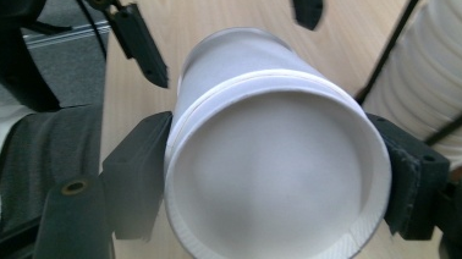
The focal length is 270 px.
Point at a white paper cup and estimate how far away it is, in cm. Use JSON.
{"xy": [278, 164], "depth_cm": 7.3}
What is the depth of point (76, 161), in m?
0.305
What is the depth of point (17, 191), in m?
0.280
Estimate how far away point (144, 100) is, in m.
0.275
